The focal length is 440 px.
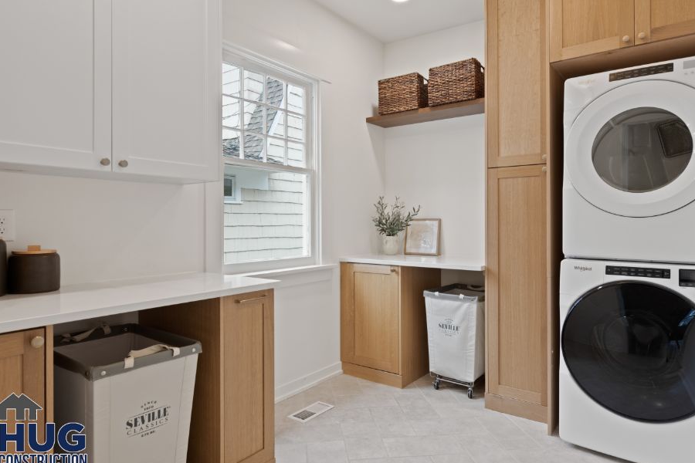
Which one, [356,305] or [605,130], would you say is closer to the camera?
[605,130]

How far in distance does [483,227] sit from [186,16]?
243cm

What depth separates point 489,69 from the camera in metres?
2.58

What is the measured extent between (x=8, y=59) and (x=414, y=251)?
2845mm

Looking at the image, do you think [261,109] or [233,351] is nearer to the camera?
[233,351]

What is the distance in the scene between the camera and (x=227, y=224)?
2618 mm

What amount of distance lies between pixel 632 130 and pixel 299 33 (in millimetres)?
2101

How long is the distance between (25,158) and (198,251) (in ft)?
3.20

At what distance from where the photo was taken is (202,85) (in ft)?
6.53

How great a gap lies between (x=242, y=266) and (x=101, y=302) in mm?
1220

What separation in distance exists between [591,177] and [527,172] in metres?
0.42

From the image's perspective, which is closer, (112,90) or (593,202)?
(112,90)

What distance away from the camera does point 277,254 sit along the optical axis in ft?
9.72

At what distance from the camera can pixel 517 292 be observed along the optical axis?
249 centimetres

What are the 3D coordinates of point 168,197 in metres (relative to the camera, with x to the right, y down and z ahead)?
(-0.87, -0.17, 2.19)

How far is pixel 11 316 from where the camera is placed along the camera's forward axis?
1230mm

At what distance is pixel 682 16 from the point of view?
1.86 meters

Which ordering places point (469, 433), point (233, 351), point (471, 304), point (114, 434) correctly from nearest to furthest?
point (114, 434) < point (233, 351) < point (469, 433) < point (471, 304)

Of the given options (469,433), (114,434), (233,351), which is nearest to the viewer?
(114,434)

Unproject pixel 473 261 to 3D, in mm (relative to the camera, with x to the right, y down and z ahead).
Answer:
(864, 208, 3020)

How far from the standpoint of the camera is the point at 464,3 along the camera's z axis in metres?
3.15

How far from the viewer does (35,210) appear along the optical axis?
174 cm

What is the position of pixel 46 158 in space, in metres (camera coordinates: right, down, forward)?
(-1.00, -0.24, 1.50)
